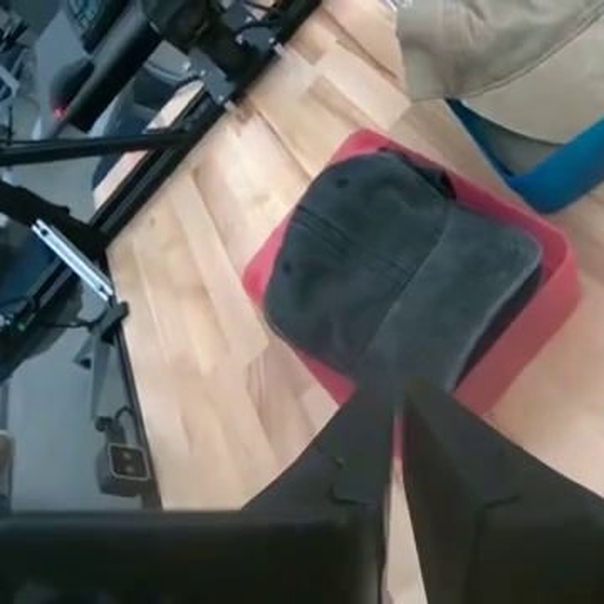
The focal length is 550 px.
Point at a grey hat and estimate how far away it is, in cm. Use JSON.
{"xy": [400, 274], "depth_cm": 36.7}
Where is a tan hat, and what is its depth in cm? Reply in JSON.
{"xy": [541, 61], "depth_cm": 38.6}
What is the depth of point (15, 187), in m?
0.76
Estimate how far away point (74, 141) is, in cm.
75.4
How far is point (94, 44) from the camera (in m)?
1.07
